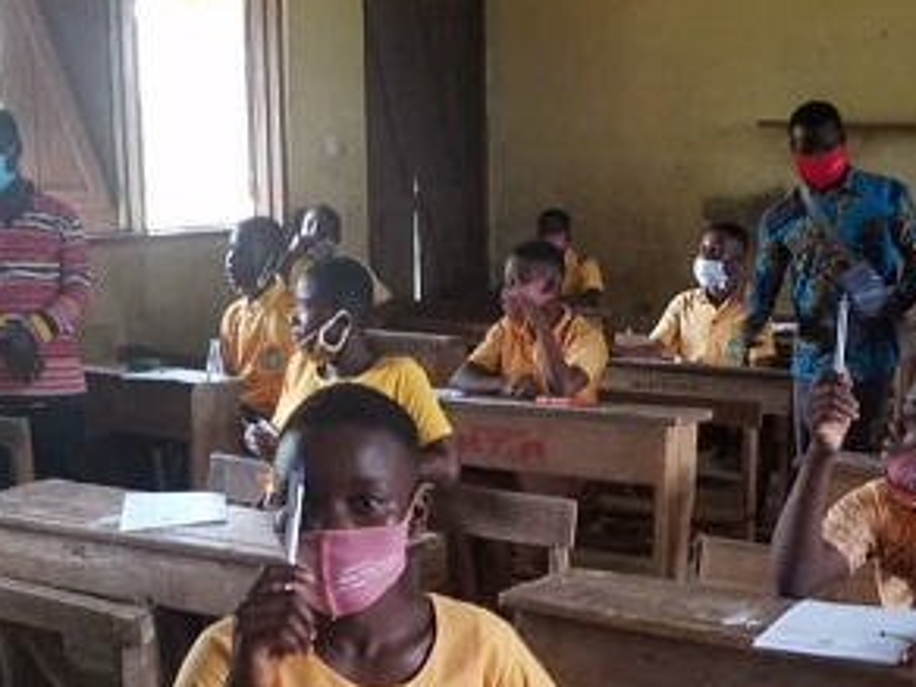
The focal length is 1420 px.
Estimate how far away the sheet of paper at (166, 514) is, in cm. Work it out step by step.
Edges: (120, 512), (228, 510)
Physical span ≈ 24.8 cm
Span in pixels = √((228 − 120)² + (512 − 510)²) = 108 px
Depth = focal length × physical span / span in pixels = 1420 × 24.8 / 108 = 326.1 cm
